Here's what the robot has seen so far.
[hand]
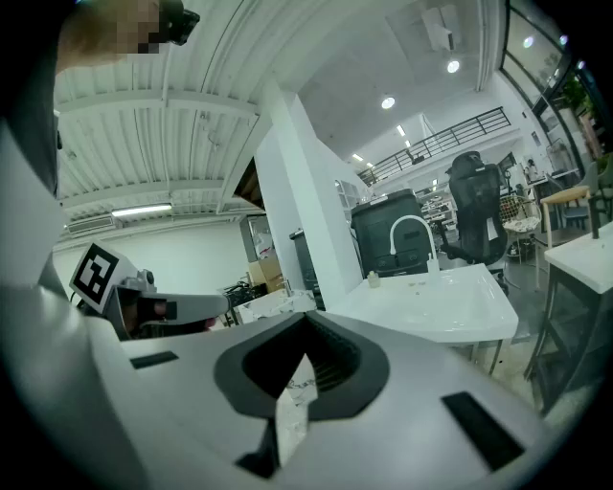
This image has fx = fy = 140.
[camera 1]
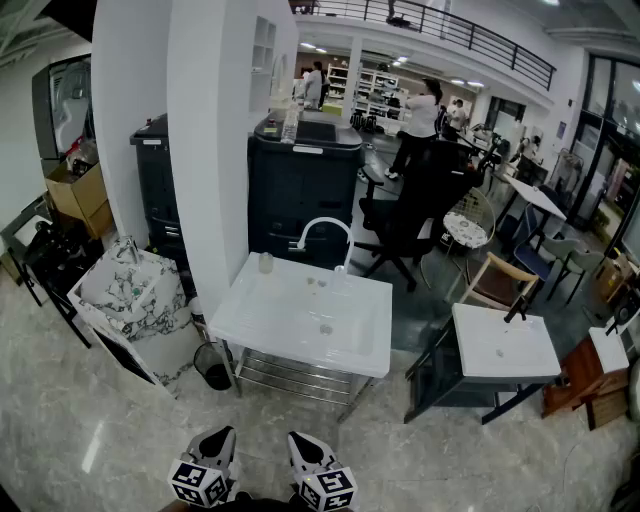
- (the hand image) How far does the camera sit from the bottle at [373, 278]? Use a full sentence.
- The camera depth at the bottle at [373, 278] is 2.6 ft.
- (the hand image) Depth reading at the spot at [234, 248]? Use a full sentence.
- The depth of the spot at [234, 248] is 11.9 ft.
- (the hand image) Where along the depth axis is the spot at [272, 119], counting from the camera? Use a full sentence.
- The spot at [272, 119] is at a depth of 3.4 ft.
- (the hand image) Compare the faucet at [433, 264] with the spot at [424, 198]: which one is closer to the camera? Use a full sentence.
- In the depth comparison of the faucet at [433, 264] and the spot at [424, 198], the closer one is the faucet at [433, 264].
